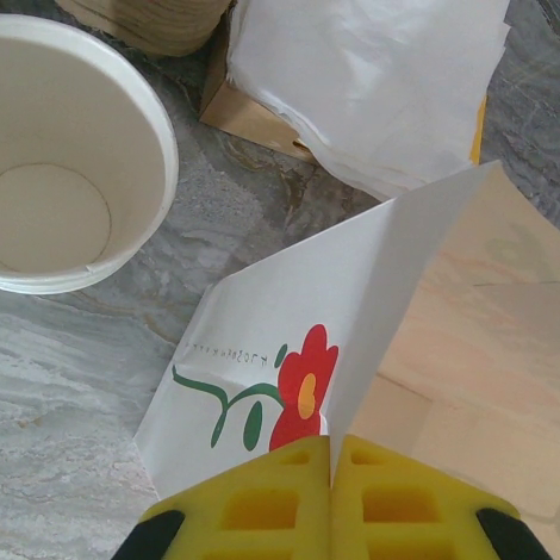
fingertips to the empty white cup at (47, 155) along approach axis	17.2 cm
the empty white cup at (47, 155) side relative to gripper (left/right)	left
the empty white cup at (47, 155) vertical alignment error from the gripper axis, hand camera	up by 3.0 cm
